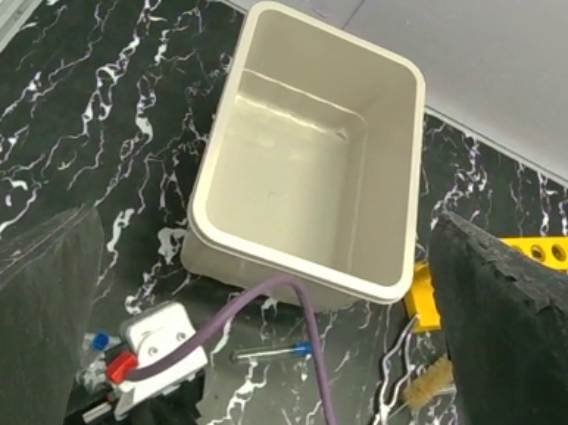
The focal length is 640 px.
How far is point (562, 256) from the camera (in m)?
0.742
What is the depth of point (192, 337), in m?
0.404
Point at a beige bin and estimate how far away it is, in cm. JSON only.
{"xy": [314, 158], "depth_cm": 78.0}
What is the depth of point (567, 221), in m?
0.901
